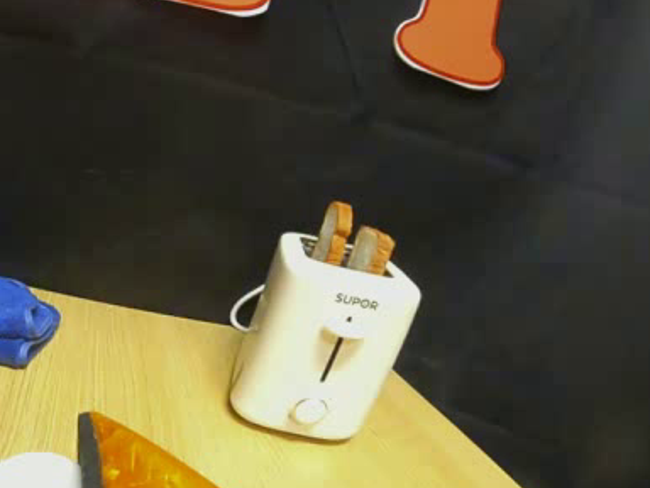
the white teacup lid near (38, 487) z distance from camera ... 104 mm
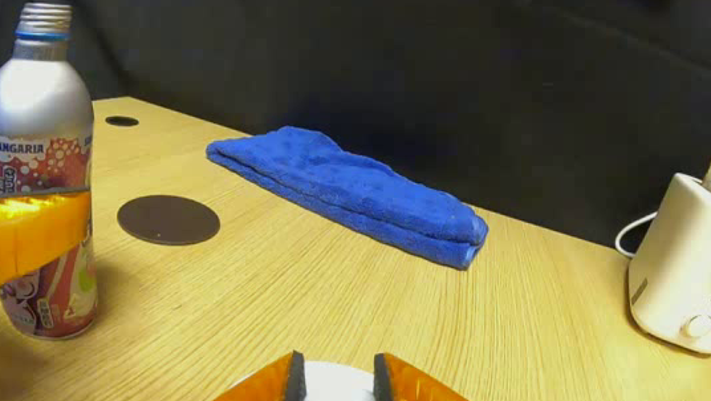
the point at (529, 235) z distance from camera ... 561 mm
